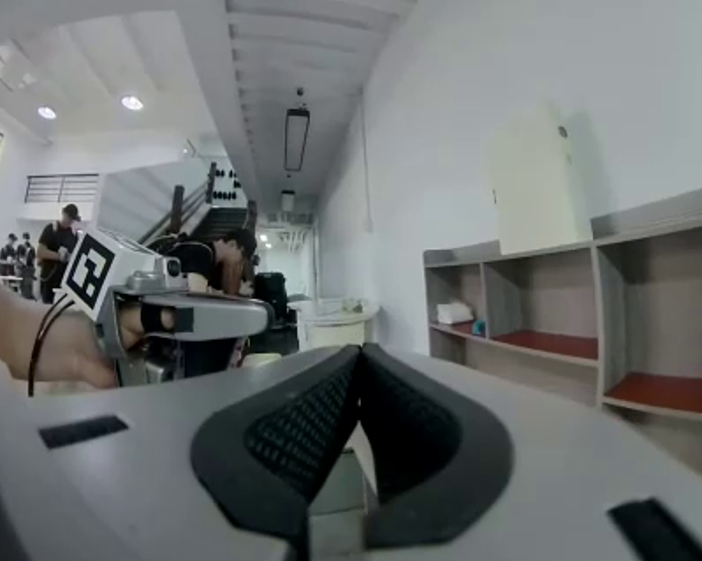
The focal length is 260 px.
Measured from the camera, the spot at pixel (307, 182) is 425.3 centimeters away.
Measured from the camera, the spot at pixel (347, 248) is 272.5 centimeters away.
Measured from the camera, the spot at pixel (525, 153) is 49.2 centimeters away.
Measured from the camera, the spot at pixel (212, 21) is 98.3 centimeters away.
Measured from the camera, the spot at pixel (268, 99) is 208.6 centimeters away.
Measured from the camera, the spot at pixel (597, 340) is 45.7 centimeters away.
